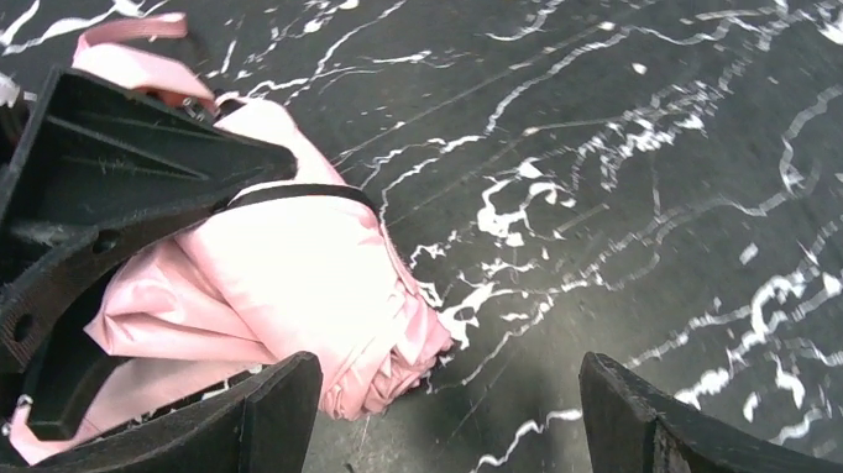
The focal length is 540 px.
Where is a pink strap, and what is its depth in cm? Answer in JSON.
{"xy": [160, 26], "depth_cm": 25.9}
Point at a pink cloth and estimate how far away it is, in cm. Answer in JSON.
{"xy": [283, 279], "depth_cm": 19.2}
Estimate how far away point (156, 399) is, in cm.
24.6
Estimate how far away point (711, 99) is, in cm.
25.5
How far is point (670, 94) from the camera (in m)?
0.255
